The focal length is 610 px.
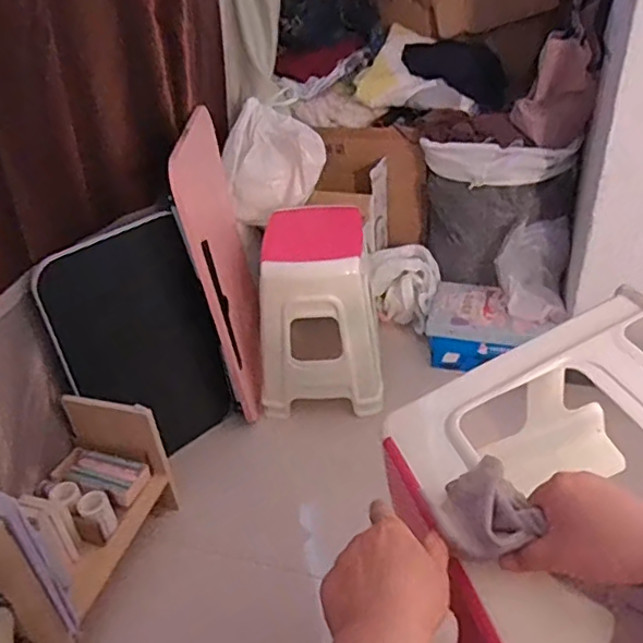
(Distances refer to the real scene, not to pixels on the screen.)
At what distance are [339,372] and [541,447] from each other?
524mm

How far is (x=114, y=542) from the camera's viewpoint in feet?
3.224

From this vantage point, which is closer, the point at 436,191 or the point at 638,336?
the point at 638,336

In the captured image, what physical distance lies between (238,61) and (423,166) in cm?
49.8

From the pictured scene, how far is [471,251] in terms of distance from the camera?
1398 millimetres

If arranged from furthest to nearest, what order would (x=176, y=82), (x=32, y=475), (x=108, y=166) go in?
1. (x=176, y=82)
2. (x=108, y=166)
3. (x=32, y=475)

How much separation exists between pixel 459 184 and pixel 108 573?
1021mm

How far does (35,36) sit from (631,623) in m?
1.029

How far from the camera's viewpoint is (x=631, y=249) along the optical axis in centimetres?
115.5

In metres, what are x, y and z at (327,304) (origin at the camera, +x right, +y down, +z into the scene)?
(0.011, -0.032, 1.146)

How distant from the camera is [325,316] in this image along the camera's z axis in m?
1.153

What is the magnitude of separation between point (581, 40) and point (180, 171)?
785 mm

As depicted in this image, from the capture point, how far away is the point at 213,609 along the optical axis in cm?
104.9

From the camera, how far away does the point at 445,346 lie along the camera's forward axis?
1336mm

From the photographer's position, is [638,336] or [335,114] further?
[335,114]

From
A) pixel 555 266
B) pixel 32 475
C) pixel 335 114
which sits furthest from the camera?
pixel 335 114

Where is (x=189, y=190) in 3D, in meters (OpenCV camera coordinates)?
(-0.223, -0.221, 1.025)

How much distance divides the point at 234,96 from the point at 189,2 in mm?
278

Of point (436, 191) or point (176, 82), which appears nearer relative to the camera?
point (176, 82)

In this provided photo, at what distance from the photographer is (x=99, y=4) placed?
3.350 ft

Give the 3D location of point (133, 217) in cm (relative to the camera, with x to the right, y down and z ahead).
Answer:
(-36.1, -20.0, 117.0)

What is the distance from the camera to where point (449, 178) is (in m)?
1.350

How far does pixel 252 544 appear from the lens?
1118mm
